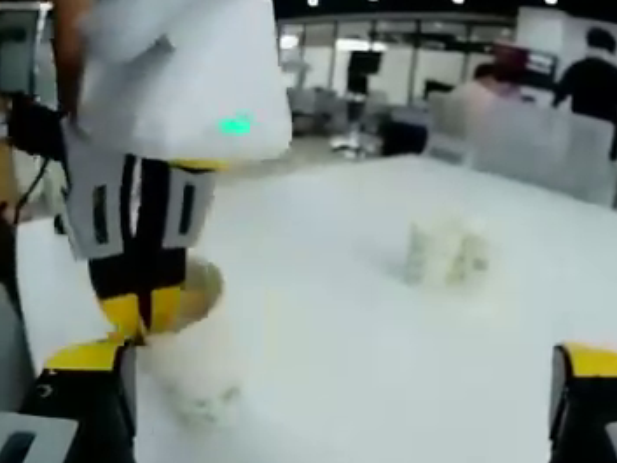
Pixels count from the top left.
Quick one: the surface at x=385, y=383 nearer the lens than the surface at x=315, y=306?
yes
What's the distance from my viewpoint to the surface at x=313, y=177 in mm? Just the number.
874
Distance of the surface at x=229, y=131 relative to the surface at x=315, y=306 in mm? Just the number.
309
how far away is the surface at x=385, y=350 from the surface at x=313, y=177
Give it in mm. Just the number.
599
Of the two, the surface at x=537, y=248 and the surface at x=413, y=355, which one is farther back?
surface at x=537, y=248
What's the spatial distance between the surface at x=413, y=355 and the surface at x=385, y=383 in mm? Just the number.
49
